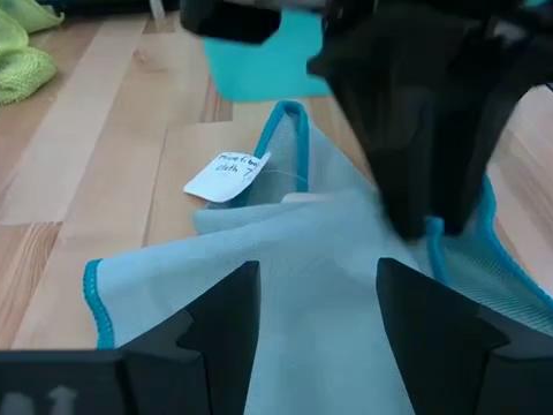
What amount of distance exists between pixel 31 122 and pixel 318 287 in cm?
23.4

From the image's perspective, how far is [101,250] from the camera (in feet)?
0.588

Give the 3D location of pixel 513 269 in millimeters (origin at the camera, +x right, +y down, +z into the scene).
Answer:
(95, 25, 147)

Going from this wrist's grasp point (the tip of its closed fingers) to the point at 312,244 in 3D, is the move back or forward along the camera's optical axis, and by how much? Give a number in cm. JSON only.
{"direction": "forward", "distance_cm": 4.1}

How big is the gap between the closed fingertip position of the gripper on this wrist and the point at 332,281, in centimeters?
3.9

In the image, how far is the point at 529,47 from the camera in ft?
0.404

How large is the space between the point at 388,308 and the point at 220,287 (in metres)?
0.043

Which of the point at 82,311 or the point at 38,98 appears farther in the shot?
the point at 38,98

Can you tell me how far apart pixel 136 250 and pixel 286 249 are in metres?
0.066

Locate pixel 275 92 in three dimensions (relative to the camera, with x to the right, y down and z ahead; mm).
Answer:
(0, -81, 264)

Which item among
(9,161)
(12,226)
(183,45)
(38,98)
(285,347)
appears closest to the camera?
(285,347)

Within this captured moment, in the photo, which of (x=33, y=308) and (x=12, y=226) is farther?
(x=12, y=226)

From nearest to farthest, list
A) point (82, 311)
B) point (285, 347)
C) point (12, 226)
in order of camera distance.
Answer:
1. point (285, 347)
2. point (82, 311)
3. point (12, 226)

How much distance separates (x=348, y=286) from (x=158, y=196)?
115mm

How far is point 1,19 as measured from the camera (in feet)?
1.036

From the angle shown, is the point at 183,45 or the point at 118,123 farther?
the point at 183,45

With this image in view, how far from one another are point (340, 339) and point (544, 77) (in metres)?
0.122

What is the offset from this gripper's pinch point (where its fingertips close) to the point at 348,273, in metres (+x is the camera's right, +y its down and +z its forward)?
(0.016, 0.006, 0.037)

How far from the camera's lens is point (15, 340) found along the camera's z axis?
14.9 centimetres

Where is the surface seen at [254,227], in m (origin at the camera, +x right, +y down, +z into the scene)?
(-0.010, 0.009, 0.159)

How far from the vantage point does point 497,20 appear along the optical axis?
0.126 metres

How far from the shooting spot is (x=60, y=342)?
147mm

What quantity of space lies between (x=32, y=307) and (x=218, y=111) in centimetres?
16.2

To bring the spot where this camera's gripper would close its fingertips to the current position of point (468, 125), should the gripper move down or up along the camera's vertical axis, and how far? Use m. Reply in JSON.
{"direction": "up", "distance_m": 0.052}

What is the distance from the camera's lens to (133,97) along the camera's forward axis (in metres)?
0.277

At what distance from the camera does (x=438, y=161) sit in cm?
15.5

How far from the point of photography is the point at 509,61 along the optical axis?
0.127 metres
